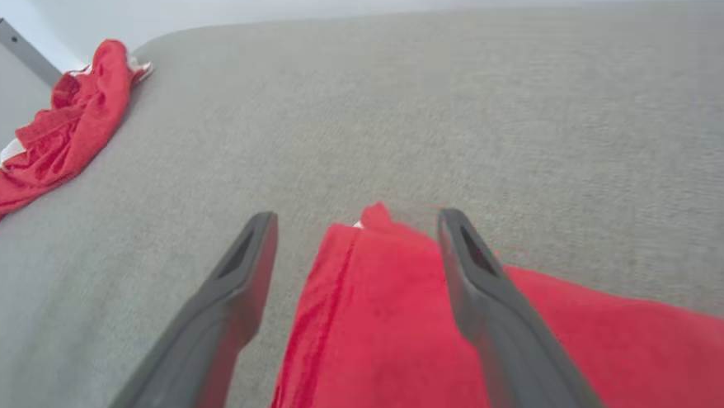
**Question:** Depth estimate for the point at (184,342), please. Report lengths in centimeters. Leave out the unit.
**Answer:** 7.0

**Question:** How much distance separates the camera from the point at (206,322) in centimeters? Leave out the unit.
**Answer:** 7.5

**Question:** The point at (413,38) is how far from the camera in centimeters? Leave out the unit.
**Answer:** 36.9

